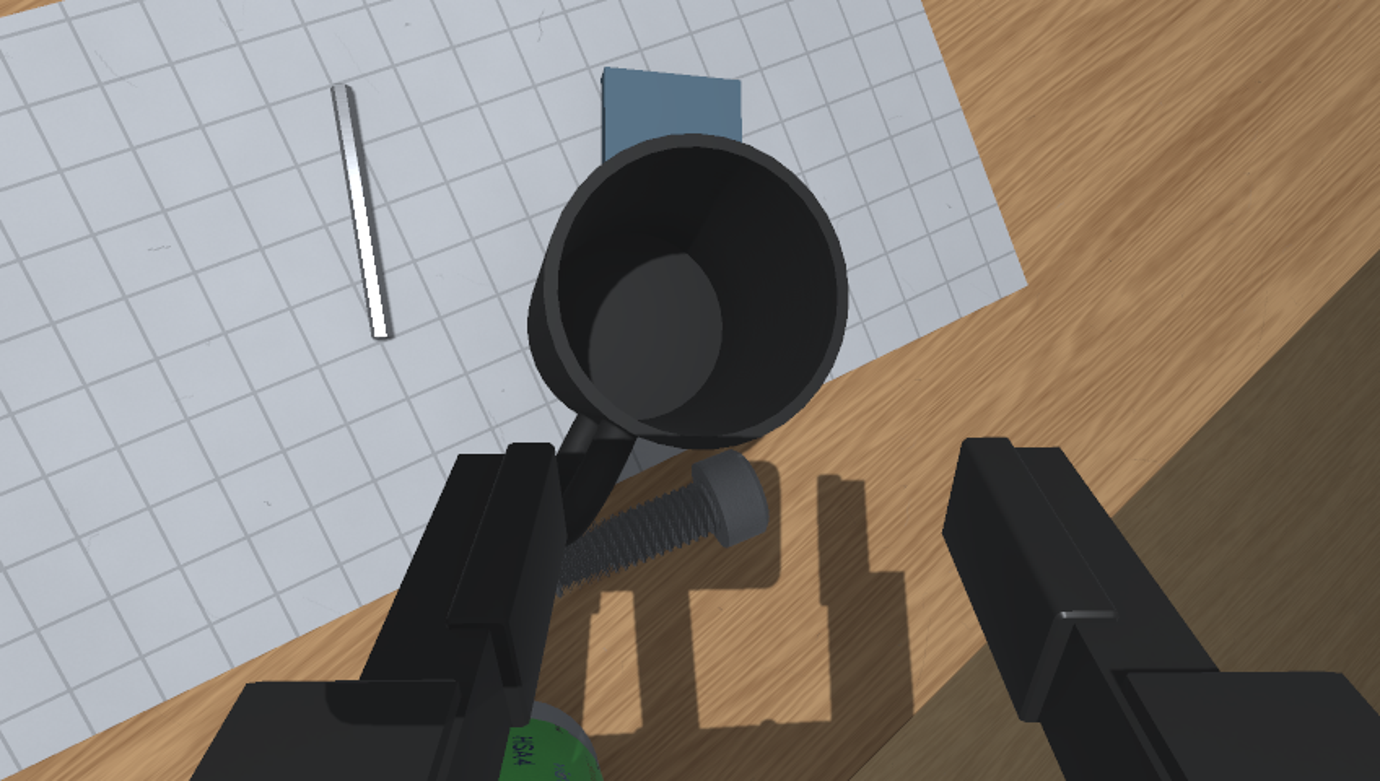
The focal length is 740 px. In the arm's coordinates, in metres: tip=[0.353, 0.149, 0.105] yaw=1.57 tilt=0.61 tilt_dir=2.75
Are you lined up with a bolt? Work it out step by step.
Bolt: pixel (674, 519)
Spot straight below the gripper: (623, 438)
Error right in the picture ≈ 0.014 m
Error up in the picture ≈ -0.026 m
Picture right, in the arm's axes = (cos(yaw), sin(yaw)) = (cos(1.57), sin(1.57)) = (0.001, 1.000)
Picture up, in the arm's axes = (-sin(yaw), cos(yaw)) = (-1.000, 0.001)
Move = error right × picture right + error up × picture up = 0.014 × (0.001, 1.000) + (-0.026) × (-1.000, 0.001) = (0.026, 0.014) m
Goal = tip + move = (0.353, 0.149) + (0.026, 0.014) = (0.379, 0.163) m
Distance to move = √(0.026² + 0.014²) = 0.030 m
Lined up (within 0.02 m)? 0.030 ≥ 0.02, so no
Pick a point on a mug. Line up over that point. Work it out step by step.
Mug: pixel (682, 306)
Spot straight below the gripper: (623, 438)
Error right in the picture ≈ 0.021 m
Error up in the picture ≈ 0.047 m
Picture right, in the arm's axes = (cos(yaw), sin(yaw)) = (cos(1.57), sin(1.57)) = (0.001, 1.000)
Picture up, in the arm's axes = (-sin(yaw), cos(yaw)) = (-1.000, 0.001)
Move = error right × picture right + error up × picture up = 0.021 × (0.001, 1.000) + 0.047 × (-1.000, 0.001) = (-0.047, 0.021) m
Goal = tip + move = (0.353, 0.149) + (-0.047, 0.021) = (0.306, 0.170) m
Distance to move = √((-0.047)² + 0.021²) = 0.051 m
Lined up to begin with (within 0.02 m)? 0.051 ≥ 0.02, so no
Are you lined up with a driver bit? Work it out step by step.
Driver bit: pixel (362, 210)
Spot straight below the gripper: (623, 438)
Error right in the picture ≈ -0.084 m
Error up in the picture ≈ 0.075 m
Picture right, in the arm's axes = (cos(yaw), sin(yaw)) = (cos(1.57), sin(1.57)) = (0.001, 1.000)
Picture up, in the arm's axes = (-sin(yaw), cos(yaw)) = (-1.000, 0.001)
Move = error right × picture right + error up × picture up = -0.084 × (0.001, 1.000) + 0.075 × (-1.000, 0.001) = (-0.075, -0.084) m
Goal = tip + move = (0.353, 0.149) + (-0.075, -0.084) = (0.278, 0.065) m
Distance to move = √((-0.075)² + (-0.084)²) = 0.113 m
Lined up (within 0.02 m)? 0.113 ≥ 0.02, so no
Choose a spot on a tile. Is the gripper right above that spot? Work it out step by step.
Tile: pixel (666, 106)
Spot straight below the gripper: (623, 438)
Error right in the picture ≈ 0.015 m
Error up in the picture ≈ 0.115 m
Picture right, in the arm's axes = (cos(yaw), sin(yaw)) = (cos(1.57), sin(1.57)) = (0.001, 1.000)
Picture up, in the arm's axes = (-sin(yaw), cos(yaw)) = (-1.000, 0.001)
Move = error right × picture right + error up × picture up = 0.015 × (0.001, 1.000) + 0.115 × (-1.000, 0.001) = (-0.115, 0.015) m
Goal = tip + move = (0.353, 0.149) + (-0.115, 0.015) = (0.238, 0.164) m
Distance to move = √((-0.115)² + 0.015²) = 0.116 m
Lined up (within 0.02 m)? 0.116 ≥ 0.02, so no
